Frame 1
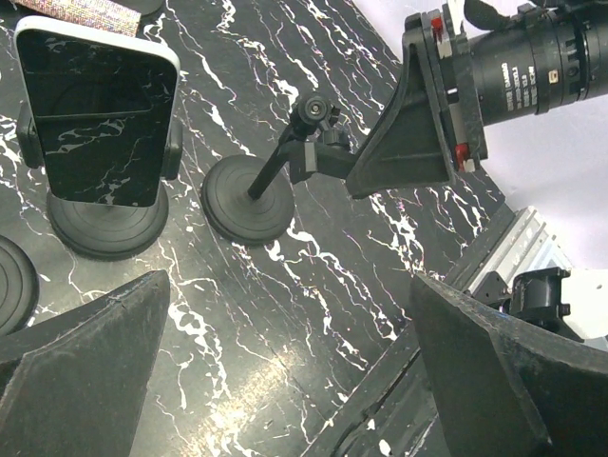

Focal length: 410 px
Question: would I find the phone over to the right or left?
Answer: left

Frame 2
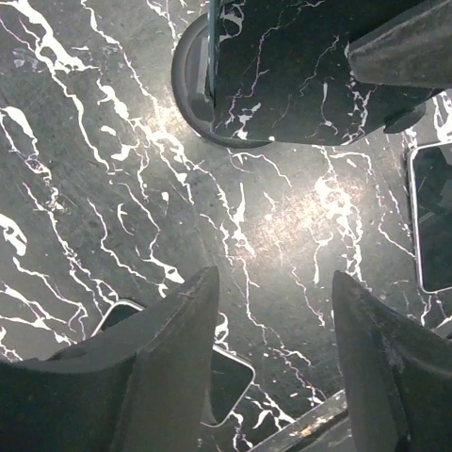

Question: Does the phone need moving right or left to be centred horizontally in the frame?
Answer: left

